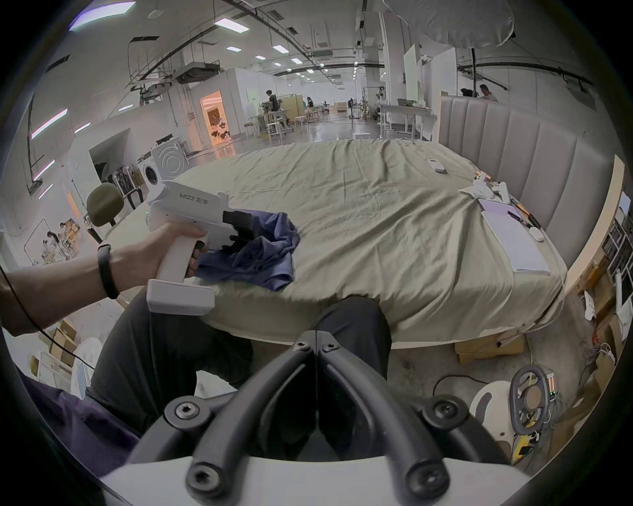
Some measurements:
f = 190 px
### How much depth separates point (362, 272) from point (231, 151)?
396.1 cm

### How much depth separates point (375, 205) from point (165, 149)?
143.3 cm

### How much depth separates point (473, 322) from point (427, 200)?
16.6 cm

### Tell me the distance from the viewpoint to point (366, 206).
43.1 cm

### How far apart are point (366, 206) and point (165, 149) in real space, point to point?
307.6 cm

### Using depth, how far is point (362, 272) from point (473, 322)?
25.2 cm

